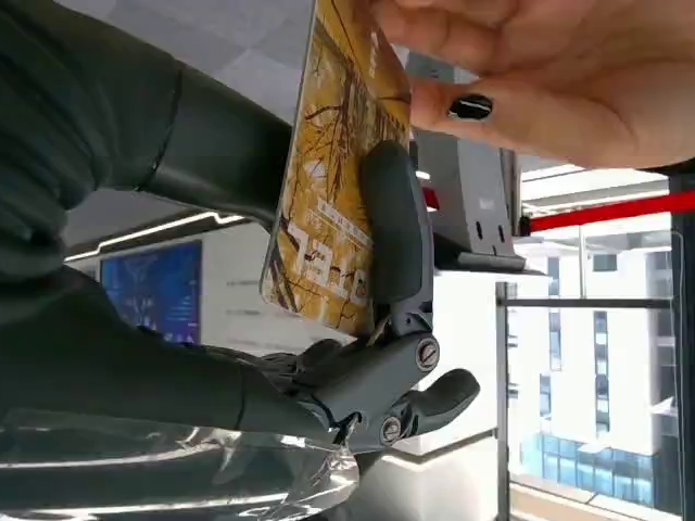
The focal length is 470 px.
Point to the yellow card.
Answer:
(335,183)

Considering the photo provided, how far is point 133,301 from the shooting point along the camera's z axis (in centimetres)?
754.4

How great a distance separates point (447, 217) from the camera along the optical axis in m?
1.196

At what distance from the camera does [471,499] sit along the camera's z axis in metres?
3.403

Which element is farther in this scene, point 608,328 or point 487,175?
point 608,328

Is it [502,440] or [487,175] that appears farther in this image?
[502,440]

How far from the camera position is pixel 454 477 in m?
3.287

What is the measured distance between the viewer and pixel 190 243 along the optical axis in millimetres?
6213

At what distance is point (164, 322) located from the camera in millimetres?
6547

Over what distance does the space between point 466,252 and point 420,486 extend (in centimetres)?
246.6

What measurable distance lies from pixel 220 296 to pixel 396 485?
307.3cm

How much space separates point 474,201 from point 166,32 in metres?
1.590

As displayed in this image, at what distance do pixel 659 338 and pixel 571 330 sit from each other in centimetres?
64.0

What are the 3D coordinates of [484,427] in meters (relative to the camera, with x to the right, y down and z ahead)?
(1.085, 1.315, 3.595)

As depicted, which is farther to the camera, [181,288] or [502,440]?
[181,288]

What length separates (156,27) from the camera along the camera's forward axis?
200.3 cm

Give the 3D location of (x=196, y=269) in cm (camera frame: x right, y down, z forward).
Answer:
(-185.8, 11.5, 602.4)

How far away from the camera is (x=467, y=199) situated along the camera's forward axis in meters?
1.170
